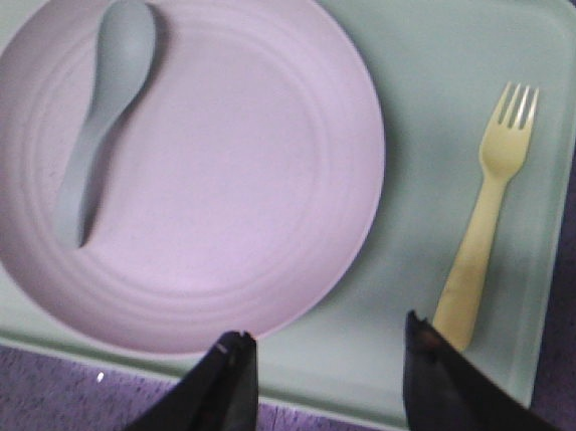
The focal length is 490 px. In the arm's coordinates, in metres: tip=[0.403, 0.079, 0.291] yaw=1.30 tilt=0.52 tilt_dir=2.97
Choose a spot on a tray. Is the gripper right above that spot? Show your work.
Tray: at (440, 57)
Where the gripper would land: (346, 330)
Offset right in the image ~ 0.060 m
Offset up in the image ~ 0.158 m
Image right, in the arm's axes = (cos(yaw), sin(yaw)) = (cos(1.30), sin(1.30)) = (0.267, 0.964)
Image up, in the arm's axes = (-sin(yaw), cos(yaw)) = (-0.964, 0.267)
Move = offset right * image right + offset up * image up = 0.060 * (0.267, 0.964) + 0.158 * (-0.964, 0.267) = (-0.136, 0.100) m
Target = tip + move = (0.403, 0.079) + (-0.136, 0.100) = (0.267, 0.179) m
Length of the move = sqrt((-0.136)**2 + 0.100**2) = 0.169 m
Lined up (within 0.02 m)? 0.169 >= 0.02, so no
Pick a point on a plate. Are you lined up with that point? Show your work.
Plate: at (244, 171)
Where the gripper would land: (346, 330)
Offset right in the image ~ -0.057 m
Offset up in the image ~ 0.093 m
Image right, in the arm's axes = (cos(yaw), sin(yaw)) = (cos(1.30), sin(1.30)) = (0.267, 0.964)
Image up, in the arm's axes = (-sin(yaw), cos(yaw)) = (-0.964, 0.267)
Move = offset right * image right + offset up * image up = -0.057 * (0.267, 0.964) + 0.093 * (-0.964, 0.267) = (-0.105, -0.030) m
Target = tip + move = (0.403, 0.079) + (-0.105, -0.030) = (0.298, 0.049) m
Length of the move = sqrt((-0.105)**2 + (-0.030)**2) = 0.109 m
Lined up (within 0.02 m)? 0.109 >= 0.02, so no
